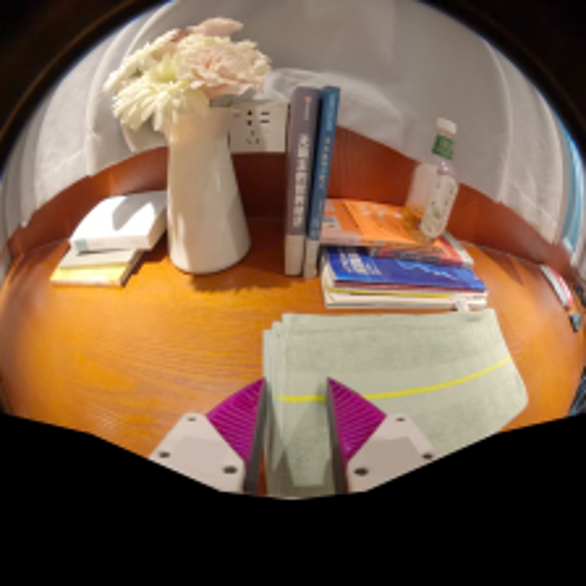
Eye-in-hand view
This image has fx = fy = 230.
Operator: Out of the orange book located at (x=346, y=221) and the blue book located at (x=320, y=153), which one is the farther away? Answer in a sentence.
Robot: The orange book is the farther one.
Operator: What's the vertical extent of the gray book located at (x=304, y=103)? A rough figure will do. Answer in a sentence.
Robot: It stands 23 centimeters high.
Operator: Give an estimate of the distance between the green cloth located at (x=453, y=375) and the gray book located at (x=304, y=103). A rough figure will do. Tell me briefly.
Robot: 33 centimeters or so.
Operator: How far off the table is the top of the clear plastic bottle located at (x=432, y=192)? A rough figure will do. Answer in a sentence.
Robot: Its top is 24 centimeters up.
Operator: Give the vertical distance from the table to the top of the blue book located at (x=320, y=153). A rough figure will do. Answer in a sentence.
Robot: It reaches 23 centimeters.
